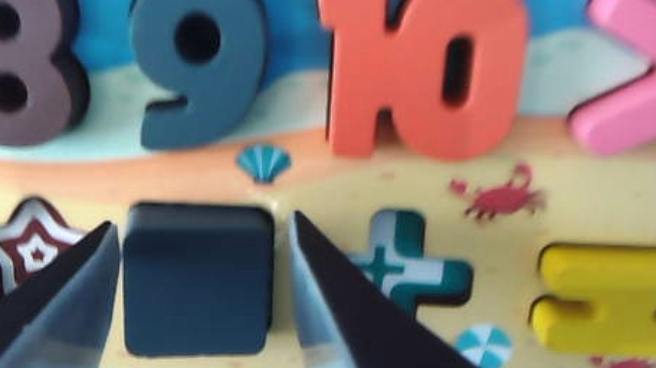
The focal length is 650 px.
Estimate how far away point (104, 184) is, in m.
0.144
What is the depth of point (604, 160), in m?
0.134
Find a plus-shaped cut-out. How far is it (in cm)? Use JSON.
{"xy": [407, 259], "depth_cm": 14.7}
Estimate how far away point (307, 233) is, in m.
0.121
